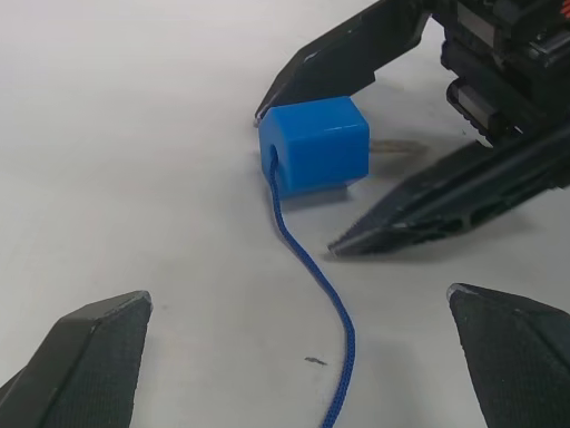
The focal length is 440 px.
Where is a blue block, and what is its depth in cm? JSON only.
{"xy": [320, 139], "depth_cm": 14.1}
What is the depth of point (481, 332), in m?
0.088
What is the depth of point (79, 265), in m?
0.136
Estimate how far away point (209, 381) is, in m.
0.119
